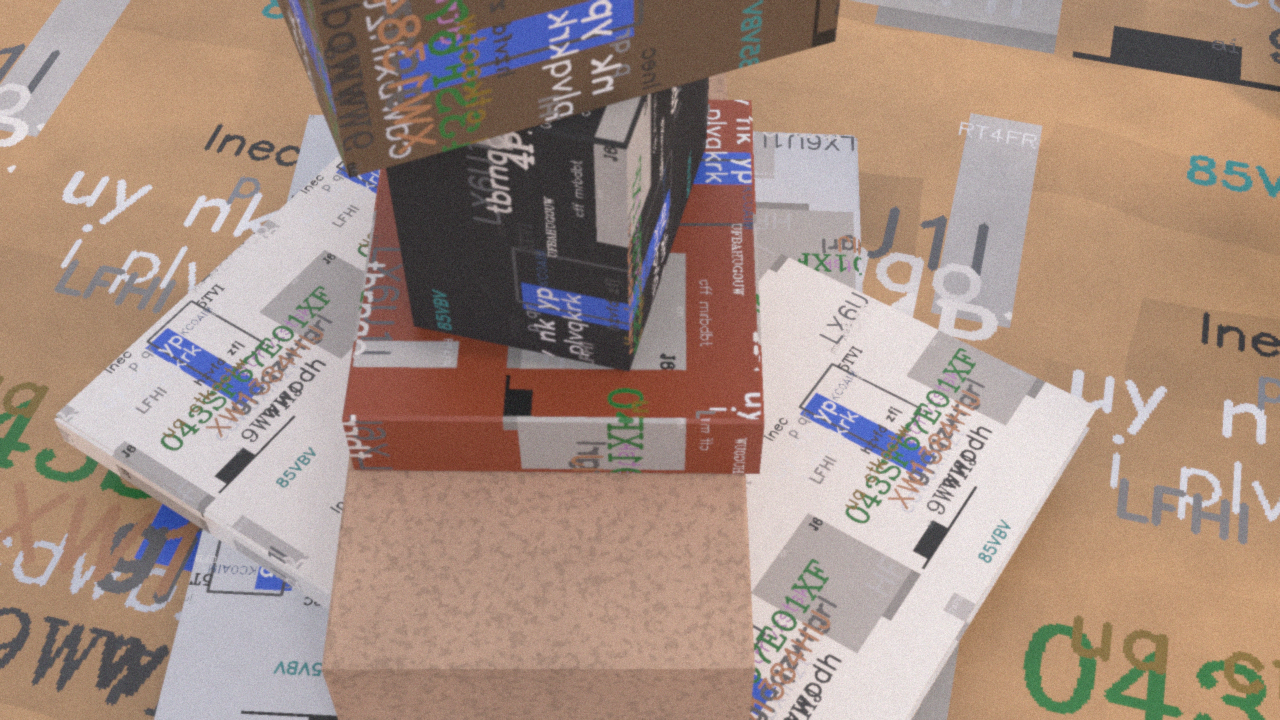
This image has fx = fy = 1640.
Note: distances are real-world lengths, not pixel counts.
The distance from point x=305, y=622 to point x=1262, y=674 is 237 mm.
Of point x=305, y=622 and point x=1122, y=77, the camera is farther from point x=1122, y=77.
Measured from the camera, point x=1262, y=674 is 407 mm away.
